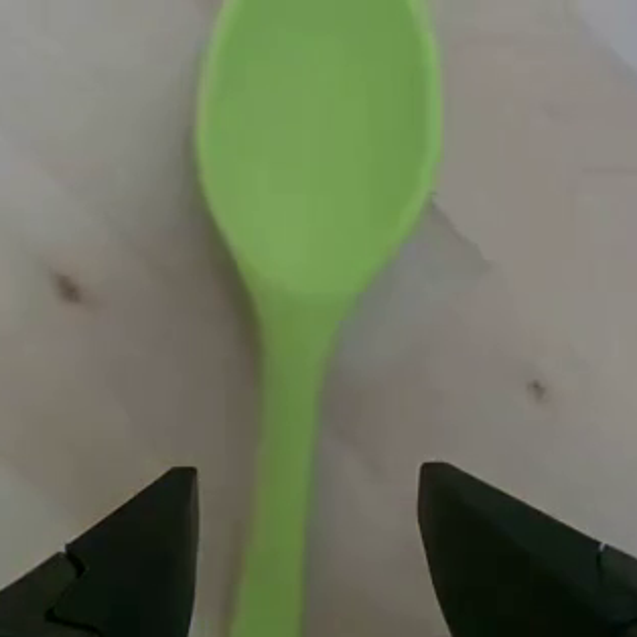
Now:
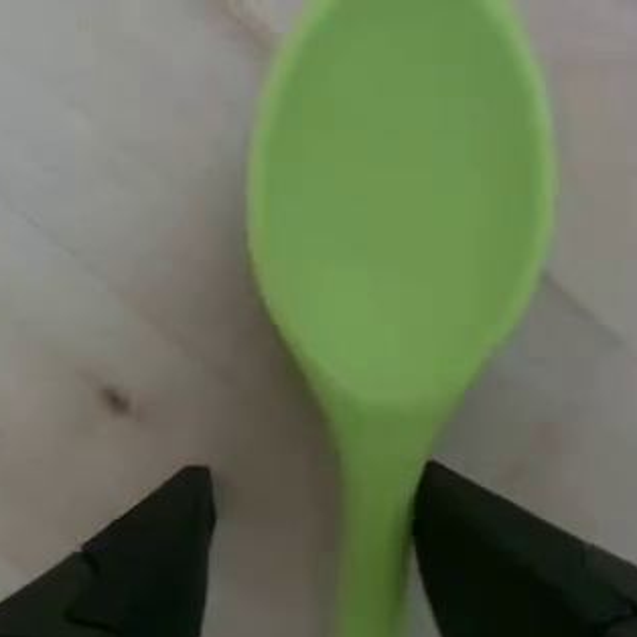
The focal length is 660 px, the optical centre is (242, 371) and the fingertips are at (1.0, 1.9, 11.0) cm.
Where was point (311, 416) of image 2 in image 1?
[237, 306]
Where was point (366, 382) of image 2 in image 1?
[287, 274]
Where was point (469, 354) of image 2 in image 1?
[371, 254]
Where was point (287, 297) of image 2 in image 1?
[224, 193]
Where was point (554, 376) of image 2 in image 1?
[427, 287]
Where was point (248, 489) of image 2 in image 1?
[179, 368]
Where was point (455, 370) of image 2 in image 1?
[359, 268]
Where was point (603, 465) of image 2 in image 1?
[467, 362]
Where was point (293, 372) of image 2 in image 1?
[224, 263]
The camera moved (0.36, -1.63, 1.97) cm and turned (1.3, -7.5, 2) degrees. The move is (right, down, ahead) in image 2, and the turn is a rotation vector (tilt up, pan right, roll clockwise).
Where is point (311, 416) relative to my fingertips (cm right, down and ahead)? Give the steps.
Same point in image 1: (237, 306)
Lens distortion: small
With the camera's turn undone = (237, 306) rotated by (-1.3, 7.5, -2) degrees = (322, 319)
Shift in y = 319 - 416 = -97 px
Pixels from centre = 319 - 371 = -52 px
Depth = (focal length * move down - pixels from centre * move ahead) / shift = (660 * (-1.63) - (-52) * 1.97) / (-97) = (-1075.8 - (-102.44)) / (-97) = -973.36 / (-97) = 10.0 cm
Right of the camera = (x - centre x) * depth / focal length = (311 - 242) * 10.0 / 660 = 1.0 cm
Down from the camera = (y - centre y) * depth / focal length = (416 - 371) * 10.0 / 660 = 0.7 cm
From the fingertips = (right, down, depth) - fingertips = (1.0, 0.7, 10.0) - (1.0, 1.9, 11.0) = (0.0, -1.2, -1.0) cm
Between the fingers? maybe
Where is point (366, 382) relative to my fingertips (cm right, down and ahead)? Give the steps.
Same point in image 1: (287, 274)
Lens distortion: small
With the camera's turn undone = (287, 274) rotated by (-1.3, 7.5, -2) degrees = (372, 285)
Shift in y = 285 - 382 = -97 px
Pixels from centre = 285 - 371 = -86 px
Depth = (focal length * move down - pixels from centre * move ahead) / shift = (660 * (-1.63) - (-86) * 1.97) / (-97) = (-1075.8 - (-169.42)) / (-97) = -906.38 / (-97) = 9.3 cm
Right of the camera = (x - centre x) * depth / focal length = (366 - 242) * 9.3 / 660 = 1.7 cm
Down from the camera = (y - centre y) * depth / focal length = (382 - 371) * 9.3 / 660 = 0.2 cm
From the fingertips = (right, down, depth) - fingertips = (1.7, 0.2, 9.3) - (1.0, 1.9, 11.0) = (0.7, -1.7, -1.7) cm
Between the fingers? no
